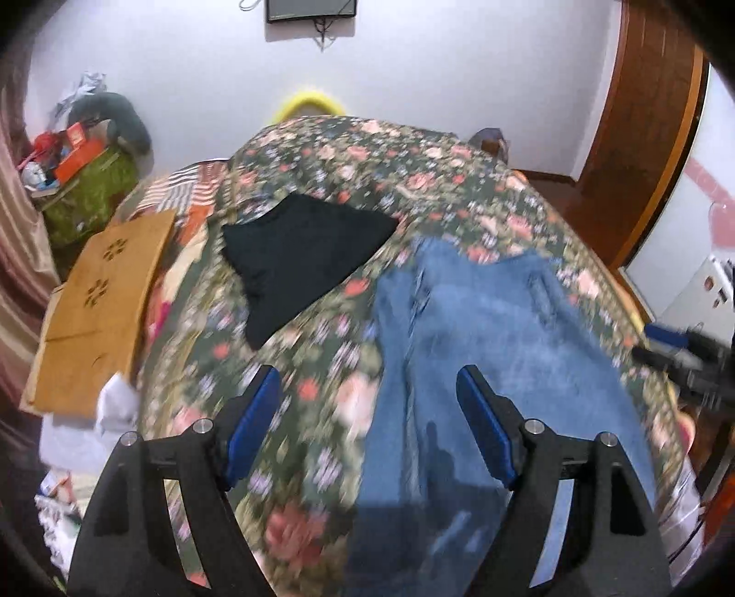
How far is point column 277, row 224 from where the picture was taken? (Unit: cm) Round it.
The depth is 46 cm.

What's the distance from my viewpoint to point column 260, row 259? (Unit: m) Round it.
0.39 m or so.

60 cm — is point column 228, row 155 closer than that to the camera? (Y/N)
N.

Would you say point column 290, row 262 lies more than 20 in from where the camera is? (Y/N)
N.

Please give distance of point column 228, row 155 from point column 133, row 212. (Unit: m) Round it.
Around 0.80 m.

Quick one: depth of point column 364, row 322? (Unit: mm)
The camera is 263 mm from point column 364, row 322.

